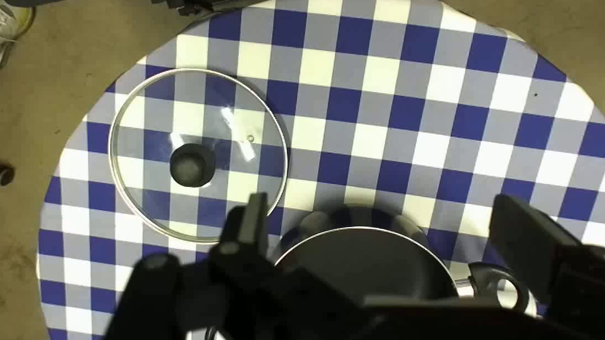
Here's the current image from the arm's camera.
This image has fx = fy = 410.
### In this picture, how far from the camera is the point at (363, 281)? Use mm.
565 mm

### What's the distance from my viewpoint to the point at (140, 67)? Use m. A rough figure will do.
0.53 m

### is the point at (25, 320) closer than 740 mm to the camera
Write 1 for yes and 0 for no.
0

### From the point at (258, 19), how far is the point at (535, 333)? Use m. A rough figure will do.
0.48 m

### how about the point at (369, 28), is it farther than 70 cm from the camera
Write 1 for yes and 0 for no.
0

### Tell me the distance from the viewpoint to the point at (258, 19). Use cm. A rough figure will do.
50 cm

